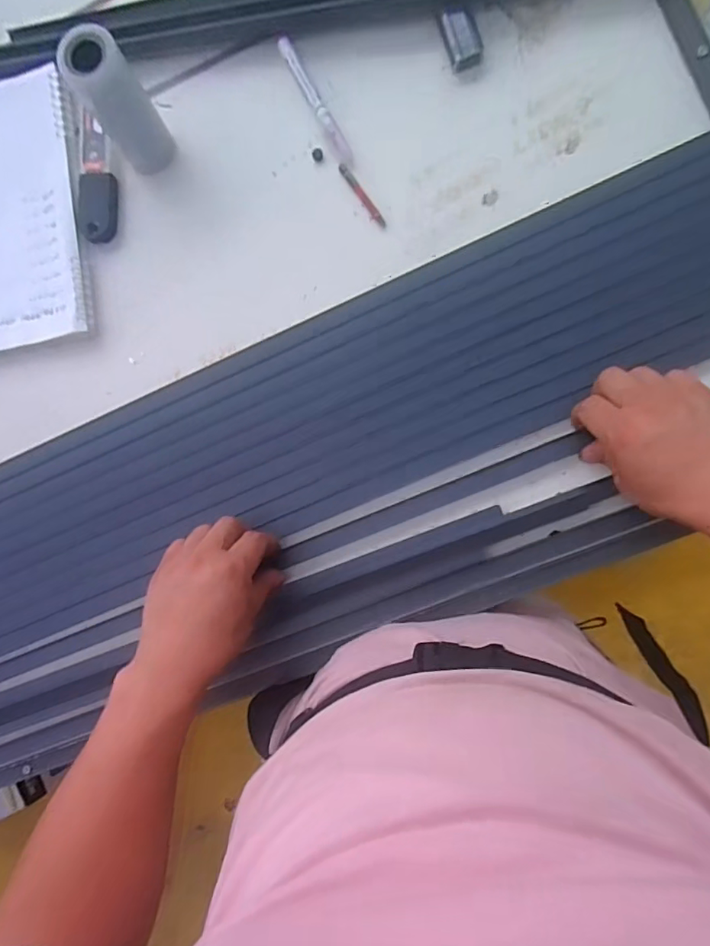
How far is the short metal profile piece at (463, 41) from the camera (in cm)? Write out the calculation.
Edge pixels: (450, 9), (469, 69)
Actual size ≈ 5.5 cm
Size in pixels = √((469 − 450)² + (69 − 9)²) = 63 px
Focal length ≈ 540 px
Distance = focal length × actual size ÷ size in pixels = 540 × 5.5 ÷ 63 = 47.1 cm
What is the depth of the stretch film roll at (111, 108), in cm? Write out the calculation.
Edge pixels: (70, 29), (157, 173)
Actual size ≈ 14.4 cm
Size in pixels = √((157 − 70)² + (173 − 29)²) = 168 px
Distance = focal length × actual size ÷ size in pixels = 540 × 14.4 ÷ 168 = 46.3 cm
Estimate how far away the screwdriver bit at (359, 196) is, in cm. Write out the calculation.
Edge pixels: (339, 164), (385, 229)
Actual size ≈ 7.1 cm
Size in pixels = √((385 − 339)² + (229 − 164)²) = 80 px
Distance = focal length × actual size ÷ size in pixels = 540 × 7.1 ÷ 80 = 47.9 cm
